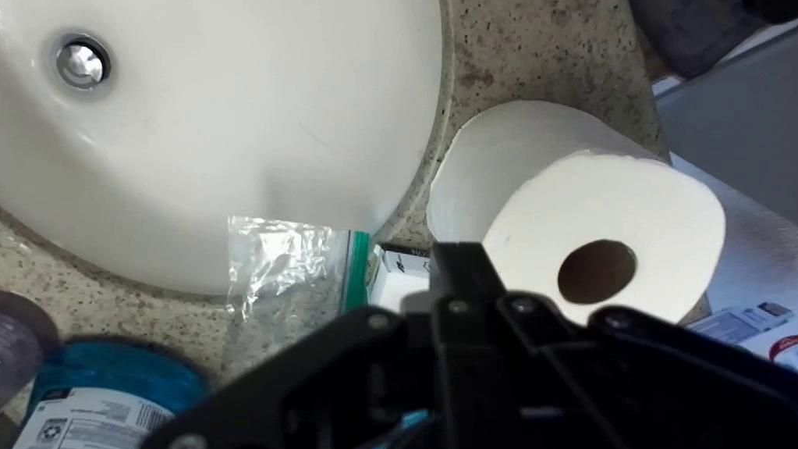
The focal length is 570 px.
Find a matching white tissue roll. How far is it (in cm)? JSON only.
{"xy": [598, 226], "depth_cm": 29.4}
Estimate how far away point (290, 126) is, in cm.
49.4
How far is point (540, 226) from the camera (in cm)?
29.1
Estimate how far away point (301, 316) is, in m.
0.44
